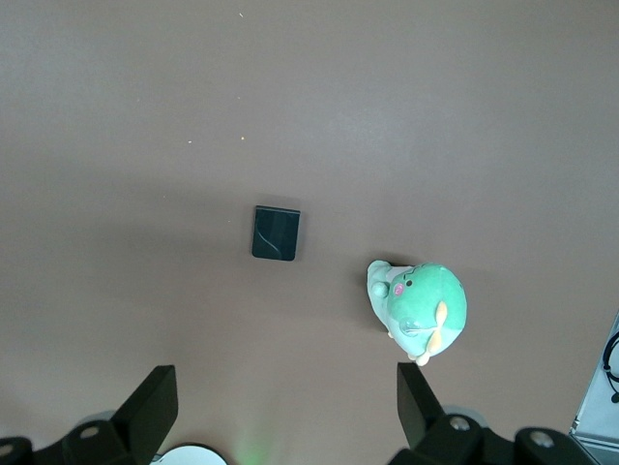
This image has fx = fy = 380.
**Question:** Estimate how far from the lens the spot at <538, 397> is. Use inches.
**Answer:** Around 27.0 in.

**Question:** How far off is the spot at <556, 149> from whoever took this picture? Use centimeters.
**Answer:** 59.7 cm or so.

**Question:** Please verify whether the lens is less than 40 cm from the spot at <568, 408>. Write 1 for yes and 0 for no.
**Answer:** 0

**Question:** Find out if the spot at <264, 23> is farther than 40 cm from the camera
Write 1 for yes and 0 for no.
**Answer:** 1

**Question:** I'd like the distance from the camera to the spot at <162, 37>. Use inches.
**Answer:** Approximately 22.0 in.

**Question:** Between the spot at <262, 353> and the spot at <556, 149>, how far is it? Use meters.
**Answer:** My estimate is 0.597 m.

